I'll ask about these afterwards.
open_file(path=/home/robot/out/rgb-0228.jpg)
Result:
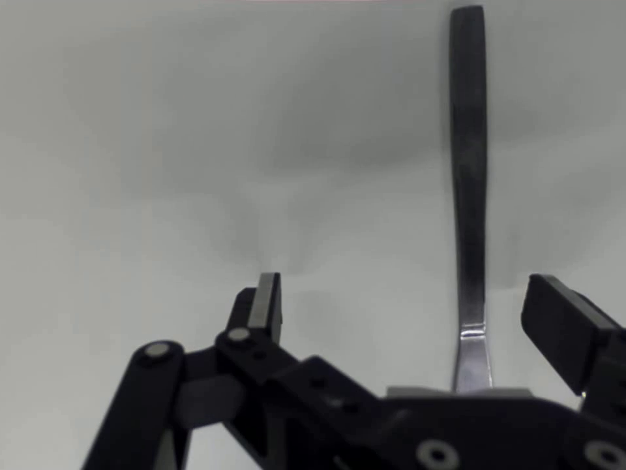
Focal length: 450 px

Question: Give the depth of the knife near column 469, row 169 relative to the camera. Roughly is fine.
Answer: 158 millimeters

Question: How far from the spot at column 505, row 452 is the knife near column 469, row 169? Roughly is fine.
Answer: 105 millimeters

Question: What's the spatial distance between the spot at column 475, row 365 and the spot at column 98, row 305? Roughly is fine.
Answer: 150 millimeters

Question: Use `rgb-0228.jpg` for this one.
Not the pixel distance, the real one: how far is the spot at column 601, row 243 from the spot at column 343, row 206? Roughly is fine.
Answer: 95 millimeters

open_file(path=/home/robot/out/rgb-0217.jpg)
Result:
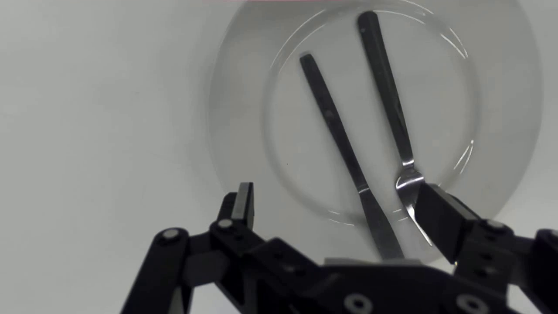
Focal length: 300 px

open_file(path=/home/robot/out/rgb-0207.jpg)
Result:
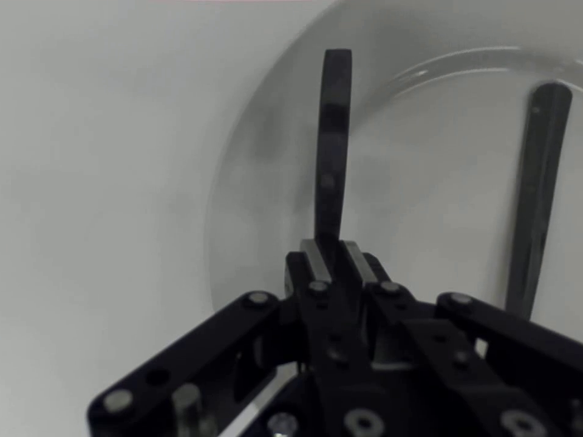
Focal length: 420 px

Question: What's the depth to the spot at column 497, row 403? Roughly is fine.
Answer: 78 millimeters

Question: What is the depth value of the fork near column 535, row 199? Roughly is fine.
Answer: 206 millimeters

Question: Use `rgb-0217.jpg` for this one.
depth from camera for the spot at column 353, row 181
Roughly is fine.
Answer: 246 millimeters

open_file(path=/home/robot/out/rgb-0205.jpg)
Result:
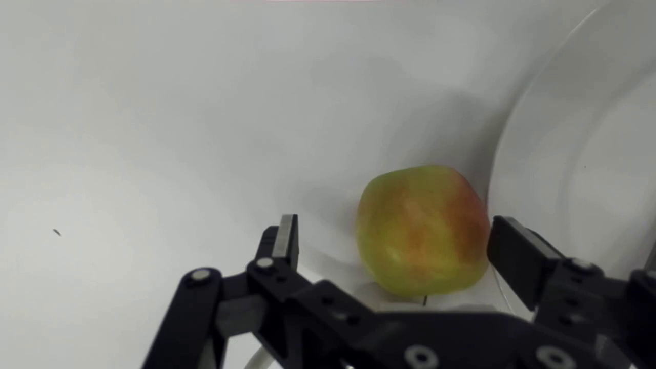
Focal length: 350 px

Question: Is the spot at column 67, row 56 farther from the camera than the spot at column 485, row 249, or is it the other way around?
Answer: the spot at column 67, row 56

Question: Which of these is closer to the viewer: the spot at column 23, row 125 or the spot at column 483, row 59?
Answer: the spot at column 483, row 59

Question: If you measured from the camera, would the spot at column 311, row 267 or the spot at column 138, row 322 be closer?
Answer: the spot at column 311, row 267

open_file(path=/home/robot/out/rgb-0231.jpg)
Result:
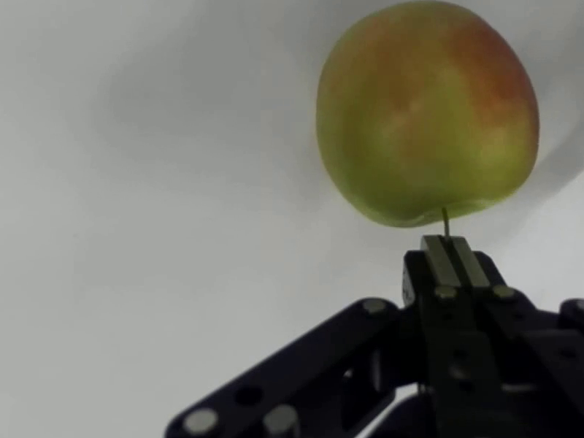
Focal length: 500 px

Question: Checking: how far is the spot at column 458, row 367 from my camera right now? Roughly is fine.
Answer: 88 millimeters

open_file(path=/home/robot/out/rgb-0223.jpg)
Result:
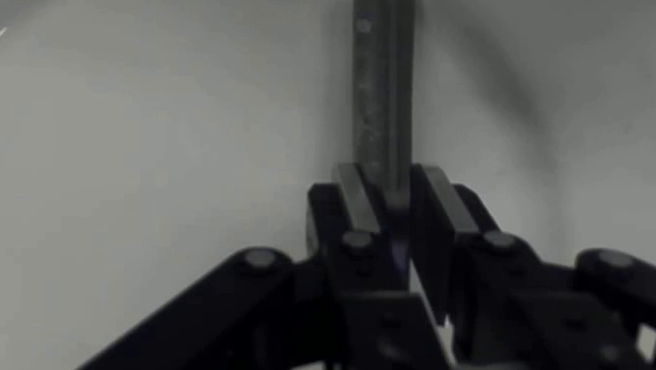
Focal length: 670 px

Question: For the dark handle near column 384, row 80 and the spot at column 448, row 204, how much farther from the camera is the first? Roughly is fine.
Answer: 25 millimeters

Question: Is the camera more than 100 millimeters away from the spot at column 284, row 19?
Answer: yes

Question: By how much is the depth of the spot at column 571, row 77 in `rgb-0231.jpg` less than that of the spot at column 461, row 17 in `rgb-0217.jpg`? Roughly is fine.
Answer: 41 millimeters

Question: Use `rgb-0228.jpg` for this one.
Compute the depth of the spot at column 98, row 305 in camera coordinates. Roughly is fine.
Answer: 175 millimeters

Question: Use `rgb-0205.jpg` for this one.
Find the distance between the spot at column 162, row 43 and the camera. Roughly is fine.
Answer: 235 millimeters

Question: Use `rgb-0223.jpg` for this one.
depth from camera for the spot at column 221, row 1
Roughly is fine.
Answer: 175 millimeters

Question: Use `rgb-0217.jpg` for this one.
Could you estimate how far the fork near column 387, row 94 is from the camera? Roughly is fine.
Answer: 238 millimeters

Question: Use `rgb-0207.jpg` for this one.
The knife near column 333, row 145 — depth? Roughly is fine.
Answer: 170 millimeters

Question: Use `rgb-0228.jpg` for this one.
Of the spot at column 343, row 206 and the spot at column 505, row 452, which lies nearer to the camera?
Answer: the spot at column 505, row 452

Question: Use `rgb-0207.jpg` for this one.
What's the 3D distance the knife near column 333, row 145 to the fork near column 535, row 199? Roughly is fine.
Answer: 104 millimeters

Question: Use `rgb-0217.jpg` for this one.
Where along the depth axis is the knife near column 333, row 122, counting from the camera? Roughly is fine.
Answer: 238 millimeters

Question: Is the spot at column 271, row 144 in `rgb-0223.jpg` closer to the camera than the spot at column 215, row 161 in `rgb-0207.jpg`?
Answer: yes

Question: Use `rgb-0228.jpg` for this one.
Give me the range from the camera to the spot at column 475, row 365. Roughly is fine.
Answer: 175 millimeters

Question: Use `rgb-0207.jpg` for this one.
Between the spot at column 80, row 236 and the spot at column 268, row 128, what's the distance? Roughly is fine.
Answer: 115 millimeters

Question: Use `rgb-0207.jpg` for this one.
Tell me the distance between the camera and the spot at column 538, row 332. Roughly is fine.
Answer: 113 millimeters

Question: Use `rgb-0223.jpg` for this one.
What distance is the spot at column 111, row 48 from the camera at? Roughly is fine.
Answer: 174 millimeters

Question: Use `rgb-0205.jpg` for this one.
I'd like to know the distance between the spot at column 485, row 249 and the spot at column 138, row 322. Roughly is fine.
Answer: 272 millimeters

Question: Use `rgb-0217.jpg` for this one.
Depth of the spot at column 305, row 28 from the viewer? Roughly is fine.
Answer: 228 millimeters

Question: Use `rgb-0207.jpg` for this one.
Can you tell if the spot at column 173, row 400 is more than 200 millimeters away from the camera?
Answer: no

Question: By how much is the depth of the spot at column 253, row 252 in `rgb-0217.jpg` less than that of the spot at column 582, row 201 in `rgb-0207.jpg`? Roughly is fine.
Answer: 116 millimeters

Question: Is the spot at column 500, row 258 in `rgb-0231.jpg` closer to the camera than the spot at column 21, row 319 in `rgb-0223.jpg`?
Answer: no

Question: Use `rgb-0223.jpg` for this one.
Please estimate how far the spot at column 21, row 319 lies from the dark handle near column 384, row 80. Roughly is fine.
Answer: 116 millimeters

